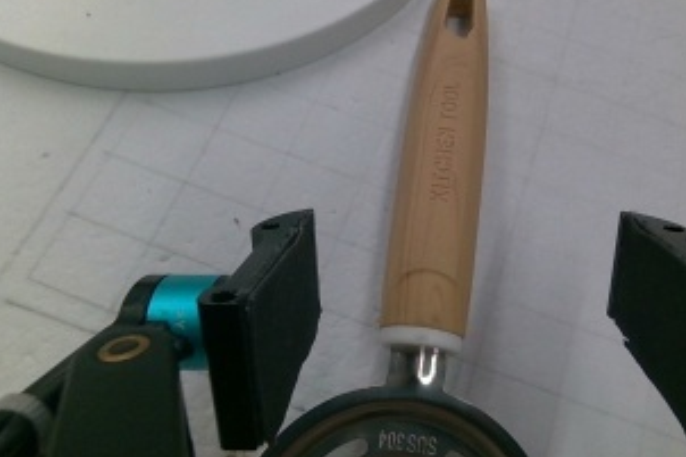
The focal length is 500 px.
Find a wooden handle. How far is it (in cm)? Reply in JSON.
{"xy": [430, 271], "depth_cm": 12.0}
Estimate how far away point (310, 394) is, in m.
0.13
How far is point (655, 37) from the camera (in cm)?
17.9
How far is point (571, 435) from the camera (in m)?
0.13
